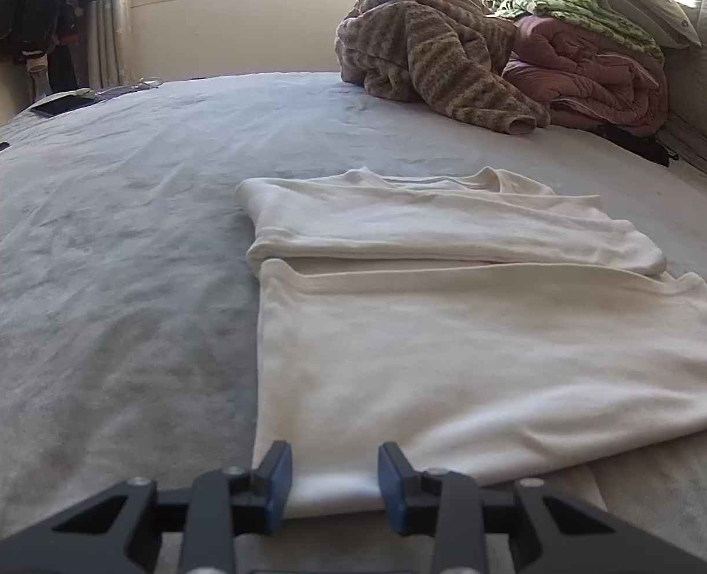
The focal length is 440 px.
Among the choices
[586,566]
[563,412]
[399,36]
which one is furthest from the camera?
[399,36]

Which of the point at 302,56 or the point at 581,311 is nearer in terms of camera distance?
the point at 581,311

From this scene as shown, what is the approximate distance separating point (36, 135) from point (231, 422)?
1006 mm

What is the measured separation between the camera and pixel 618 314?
26.5 cm

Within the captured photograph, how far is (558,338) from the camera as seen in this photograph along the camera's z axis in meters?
0.236

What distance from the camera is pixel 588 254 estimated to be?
0.319m

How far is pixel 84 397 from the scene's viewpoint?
17.5 centimetres

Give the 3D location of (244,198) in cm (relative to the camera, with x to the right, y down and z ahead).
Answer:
(-8.6, -7.2, 33.6)

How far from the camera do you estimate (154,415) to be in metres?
0.171

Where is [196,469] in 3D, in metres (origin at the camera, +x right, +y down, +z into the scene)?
(-0.062, 0.070, 0.152)

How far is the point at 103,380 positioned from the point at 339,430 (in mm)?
120

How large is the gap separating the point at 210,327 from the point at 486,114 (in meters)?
0.693

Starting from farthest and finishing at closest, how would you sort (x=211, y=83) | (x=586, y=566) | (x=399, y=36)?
(x=211, y=83) → (x=399, y=36) → (x=586, y=566)

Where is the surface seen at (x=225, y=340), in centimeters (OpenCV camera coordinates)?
(-6.5, 2.7, 21.6)

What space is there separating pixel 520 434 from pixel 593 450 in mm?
38

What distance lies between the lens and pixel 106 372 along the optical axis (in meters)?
0.189

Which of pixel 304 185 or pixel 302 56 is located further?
pixel 302 56

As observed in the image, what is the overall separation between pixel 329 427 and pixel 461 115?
740 millimetres

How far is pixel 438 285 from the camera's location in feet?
0.857

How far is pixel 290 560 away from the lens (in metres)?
0.125

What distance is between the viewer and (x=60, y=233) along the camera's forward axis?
1.045 ft

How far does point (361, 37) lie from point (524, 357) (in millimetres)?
887

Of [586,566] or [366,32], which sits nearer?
[586,566]
